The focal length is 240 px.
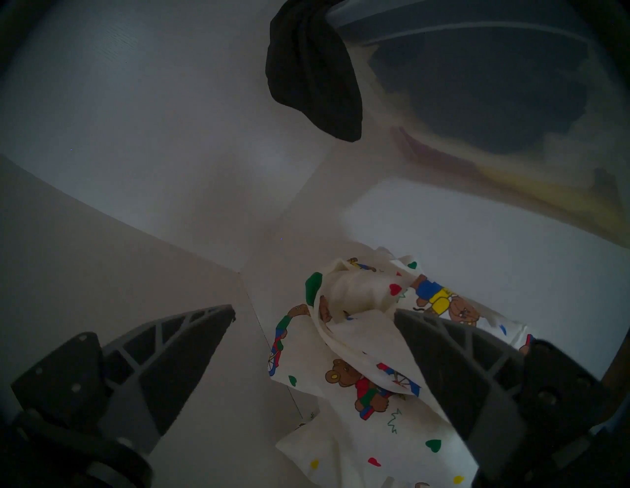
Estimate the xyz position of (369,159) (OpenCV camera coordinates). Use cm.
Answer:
(9.6, -14.2, 40.2)

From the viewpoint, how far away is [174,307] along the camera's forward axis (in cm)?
30.4

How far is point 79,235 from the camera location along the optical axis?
0.861 ft

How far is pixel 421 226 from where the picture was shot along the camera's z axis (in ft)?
0.940

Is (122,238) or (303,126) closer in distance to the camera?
(122,238)

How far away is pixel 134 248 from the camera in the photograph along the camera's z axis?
0.333m

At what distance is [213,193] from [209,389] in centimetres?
31.5

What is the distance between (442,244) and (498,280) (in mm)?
69

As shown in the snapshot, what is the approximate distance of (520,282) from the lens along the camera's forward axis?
19.1 cm

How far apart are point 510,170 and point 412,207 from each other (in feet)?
0.402

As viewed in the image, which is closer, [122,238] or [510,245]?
[510,245]

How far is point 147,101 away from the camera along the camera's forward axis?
12.06 inches

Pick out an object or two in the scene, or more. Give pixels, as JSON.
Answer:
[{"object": "clothing", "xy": [358, 357]}]

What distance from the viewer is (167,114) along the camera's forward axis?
0.330 metres

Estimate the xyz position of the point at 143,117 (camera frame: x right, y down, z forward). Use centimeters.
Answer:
(-25.4, -18.7, 31.4)

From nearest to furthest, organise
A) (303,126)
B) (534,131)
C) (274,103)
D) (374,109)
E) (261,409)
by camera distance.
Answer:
(534,131) → (261,409) → (374,109) → (274,103) → (303,126)

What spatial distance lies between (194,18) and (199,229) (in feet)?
1.141

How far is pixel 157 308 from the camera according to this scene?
0.280 meters
